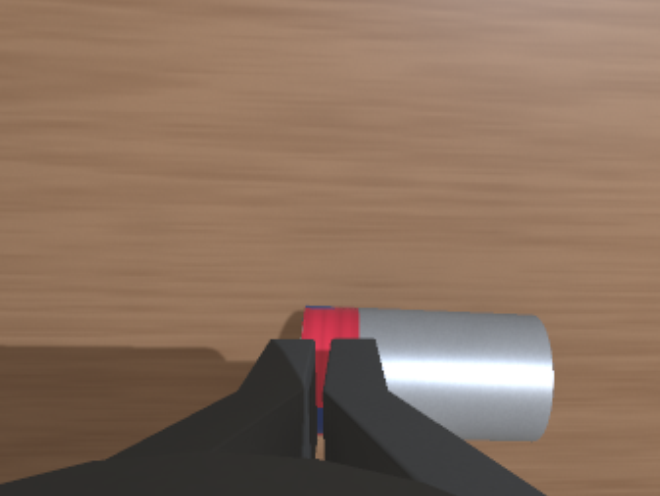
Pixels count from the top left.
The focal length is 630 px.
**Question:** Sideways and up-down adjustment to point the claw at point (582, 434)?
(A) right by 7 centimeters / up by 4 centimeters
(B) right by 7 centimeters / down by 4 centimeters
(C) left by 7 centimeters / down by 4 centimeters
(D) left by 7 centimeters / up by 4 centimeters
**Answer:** (B)

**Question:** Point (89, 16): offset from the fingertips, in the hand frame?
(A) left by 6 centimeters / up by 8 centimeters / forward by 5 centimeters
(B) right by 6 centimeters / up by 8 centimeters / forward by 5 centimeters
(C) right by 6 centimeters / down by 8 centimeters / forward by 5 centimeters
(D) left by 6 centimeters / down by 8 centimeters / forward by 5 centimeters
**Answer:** (A)

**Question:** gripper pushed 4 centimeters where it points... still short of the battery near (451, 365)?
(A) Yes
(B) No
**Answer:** (B)

